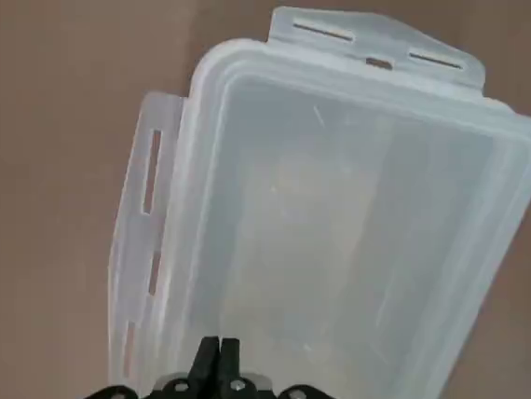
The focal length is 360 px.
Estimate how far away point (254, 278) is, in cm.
28.6
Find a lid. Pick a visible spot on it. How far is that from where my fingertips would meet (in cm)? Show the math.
Where the fingertips would meet: at (220, 351), depth: about 15.6 cm
Lid: at (332, 214), depth: about 27.3 cm
Forward = object depth - fingertip depth = 27.3 - 15.6 = 11.7 cm
Right of the fingertips: about 7.8 cm
Down from the fingertips: about -6.3 cm
Straight-line distance = sqrt(forward^2 + right^2 + down^2) = sqrt(11.7^2 + 7.8^2 + (-6.3)^2) = 15.4 cm
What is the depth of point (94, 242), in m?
0.284
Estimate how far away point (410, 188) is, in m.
0.260
